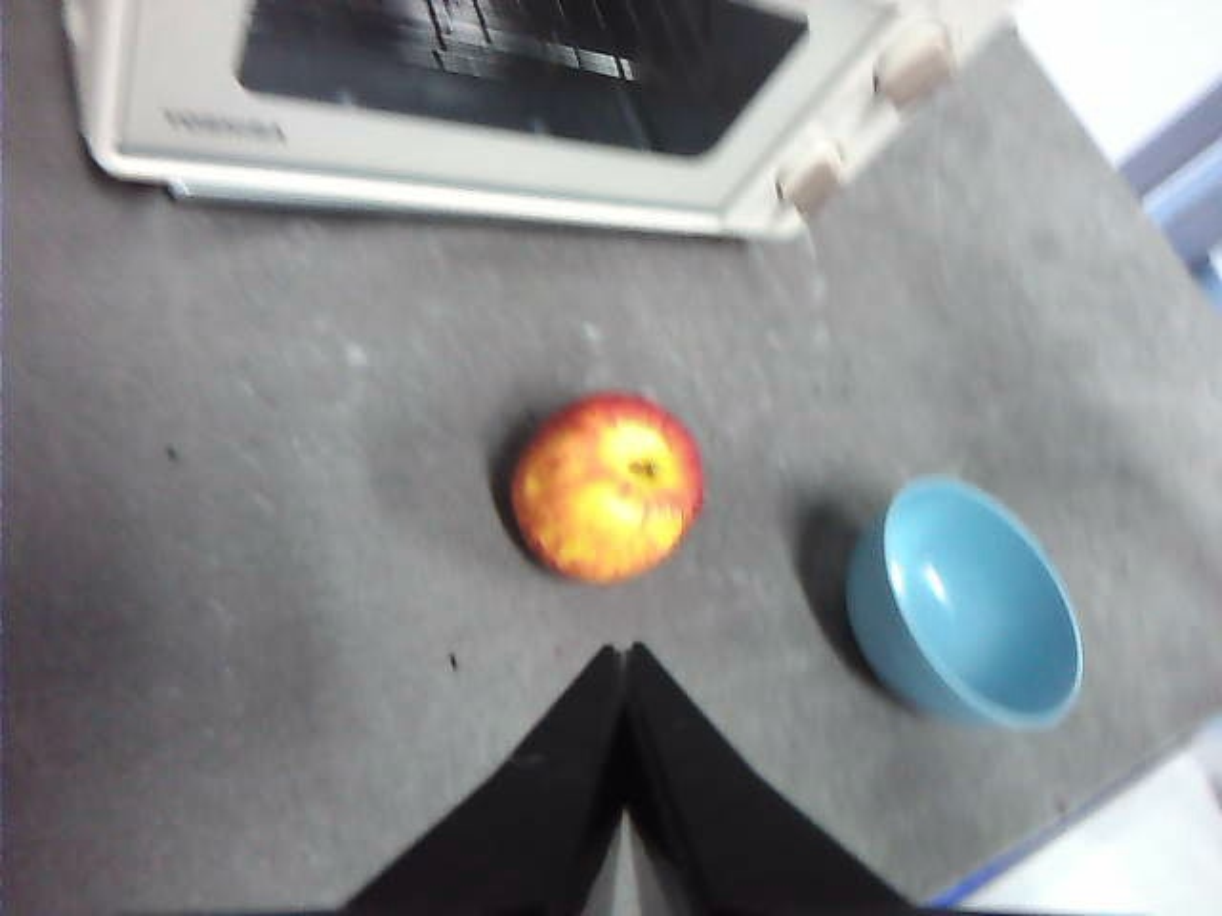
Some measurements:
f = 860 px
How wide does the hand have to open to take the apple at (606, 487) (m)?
0.069 meters
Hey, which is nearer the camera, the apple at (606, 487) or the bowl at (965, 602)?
the apple
